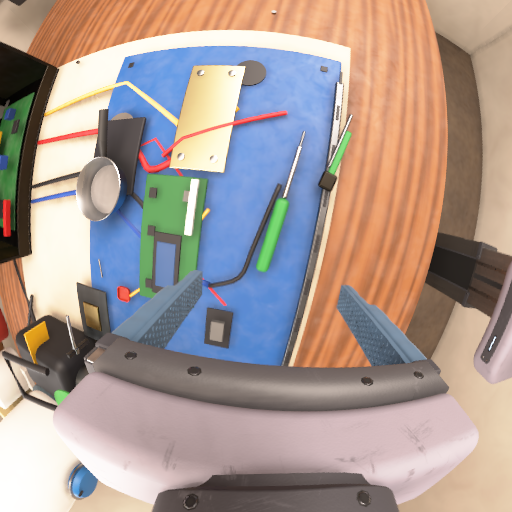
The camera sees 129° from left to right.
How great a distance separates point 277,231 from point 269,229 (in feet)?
0.051

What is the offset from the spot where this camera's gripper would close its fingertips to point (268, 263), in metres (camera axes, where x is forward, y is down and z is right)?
(0.234, -0.017, 0.010)

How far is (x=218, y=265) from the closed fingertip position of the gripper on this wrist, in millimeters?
278

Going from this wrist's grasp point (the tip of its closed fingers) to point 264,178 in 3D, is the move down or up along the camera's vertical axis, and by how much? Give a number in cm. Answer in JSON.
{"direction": "up", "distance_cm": 18.2}

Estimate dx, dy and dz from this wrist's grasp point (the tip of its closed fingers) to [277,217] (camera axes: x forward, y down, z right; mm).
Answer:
(212, -103, 26)

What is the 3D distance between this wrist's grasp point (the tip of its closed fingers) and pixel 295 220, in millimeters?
262

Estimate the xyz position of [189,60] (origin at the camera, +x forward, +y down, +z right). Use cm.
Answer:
(36.7, -44.7, -15.2)

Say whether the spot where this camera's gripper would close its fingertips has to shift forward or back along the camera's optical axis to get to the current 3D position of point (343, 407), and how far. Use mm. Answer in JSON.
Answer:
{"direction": "back", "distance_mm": 152}

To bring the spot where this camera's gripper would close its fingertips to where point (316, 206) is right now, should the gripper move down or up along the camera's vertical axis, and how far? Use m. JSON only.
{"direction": "up", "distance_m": 0.129}

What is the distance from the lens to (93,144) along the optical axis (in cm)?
44.1

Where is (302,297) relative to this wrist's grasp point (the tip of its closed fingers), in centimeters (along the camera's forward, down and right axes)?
(24.9, 5.3, 8.1)

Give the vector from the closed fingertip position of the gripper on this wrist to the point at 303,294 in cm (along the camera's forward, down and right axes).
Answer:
(24.7, 4.7, 8.3)

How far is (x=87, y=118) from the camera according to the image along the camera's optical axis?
1.390 ft

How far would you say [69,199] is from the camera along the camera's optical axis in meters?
0.477

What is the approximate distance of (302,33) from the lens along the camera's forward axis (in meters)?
0.355

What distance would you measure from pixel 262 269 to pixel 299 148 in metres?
0.246

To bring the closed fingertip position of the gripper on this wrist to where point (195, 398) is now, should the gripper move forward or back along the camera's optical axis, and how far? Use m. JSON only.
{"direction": "back", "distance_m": 0.150}

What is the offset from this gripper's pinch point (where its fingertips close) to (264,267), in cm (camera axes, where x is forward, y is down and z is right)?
(23.4, -1.0, 0.2)

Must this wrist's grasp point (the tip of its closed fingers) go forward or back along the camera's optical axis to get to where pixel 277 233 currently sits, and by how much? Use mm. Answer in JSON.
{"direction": "forward", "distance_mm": 219}
